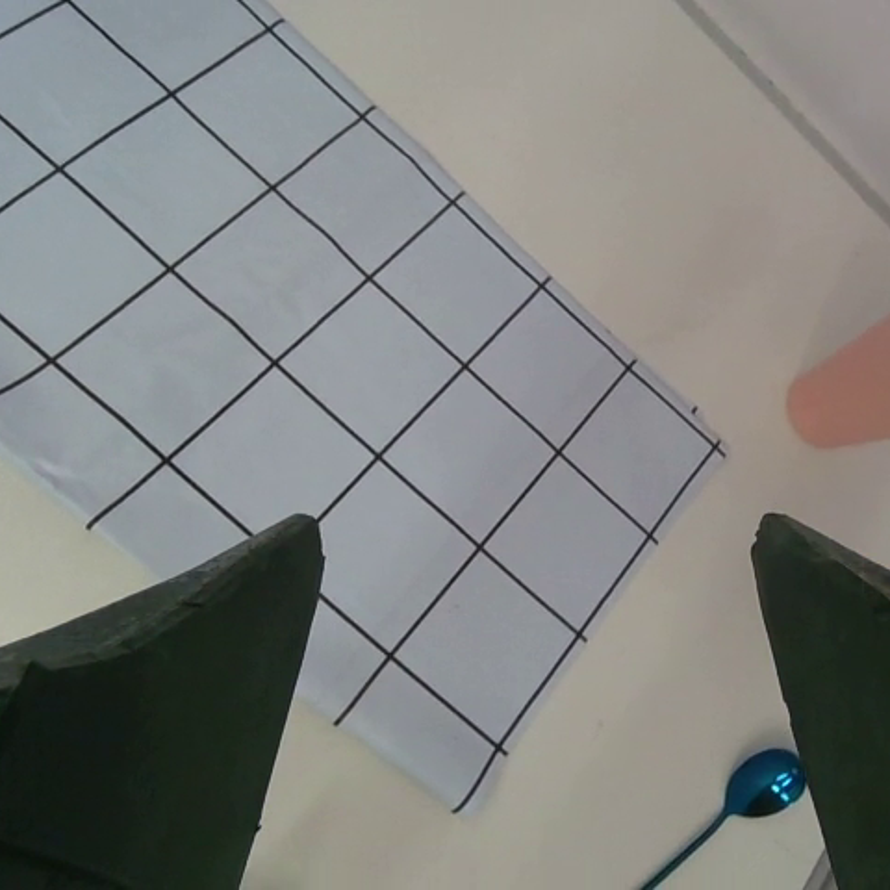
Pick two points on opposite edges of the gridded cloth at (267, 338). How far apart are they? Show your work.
Real size ~ 30.8 cm
Opposite edges: (108, 533), (420, 151)
Size in pixels = sqrt((420 - 108)**2 + (533 - 151)**2) = 493 px
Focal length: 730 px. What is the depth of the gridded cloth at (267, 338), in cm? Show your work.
Depth = focal length * real size / size in pixels = 730 * 30.8 / 493 = 45.6 cm
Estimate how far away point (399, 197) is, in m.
0.482
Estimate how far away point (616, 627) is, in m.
0.463
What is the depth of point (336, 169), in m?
0.472
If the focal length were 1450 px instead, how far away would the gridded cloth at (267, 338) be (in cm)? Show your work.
Depth = focal length * real size / size in pixels = 1450 * 30.8 / 493 = 90.6 cm
